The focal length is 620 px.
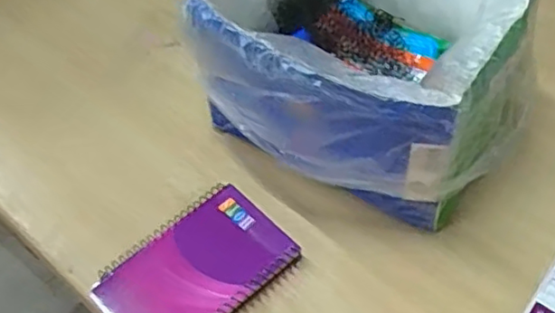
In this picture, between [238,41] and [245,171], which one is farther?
[245,171]

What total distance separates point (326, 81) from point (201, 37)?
0.359 ft

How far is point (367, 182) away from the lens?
444 millimetres

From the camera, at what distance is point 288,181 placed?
54.4cm

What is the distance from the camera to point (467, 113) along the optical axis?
14.87 inches

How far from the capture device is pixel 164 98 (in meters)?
0.573

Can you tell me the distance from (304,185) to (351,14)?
167 millimetres

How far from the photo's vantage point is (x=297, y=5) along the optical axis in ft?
1.888

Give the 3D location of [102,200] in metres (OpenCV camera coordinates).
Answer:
(-0.140, 0.036, 0.512)

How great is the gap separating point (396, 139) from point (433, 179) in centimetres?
5.0

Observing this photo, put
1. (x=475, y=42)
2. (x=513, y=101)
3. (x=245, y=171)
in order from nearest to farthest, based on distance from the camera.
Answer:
(x=475, y=42) → (x=513, y=101) → (x=245, y=171)

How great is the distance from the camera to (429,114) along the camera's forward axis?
367mm

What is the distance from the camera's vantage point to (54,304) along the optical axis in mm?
1516

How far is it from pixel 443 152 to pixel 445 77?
49mm

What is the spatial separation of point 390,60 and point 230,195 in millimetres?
187

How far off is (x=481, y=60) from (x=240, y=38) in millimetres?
155

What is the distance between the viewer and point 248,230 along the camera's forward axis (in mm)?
479

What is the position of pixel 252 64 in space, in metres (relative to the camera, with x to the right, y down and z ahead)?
(-0.015, -0.059, 0.400)

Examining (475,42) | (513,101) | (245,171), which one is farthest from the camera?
(245,171)

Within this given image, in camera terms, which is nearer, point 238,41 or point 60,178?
point 238,41

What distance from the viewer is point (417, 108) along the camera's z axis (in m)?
0.365

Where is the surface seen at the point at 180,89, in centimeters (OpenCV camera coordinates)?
(-8.9, -6.2, 58.3)

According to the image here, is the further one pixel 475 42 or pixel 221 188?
pixel 221 188
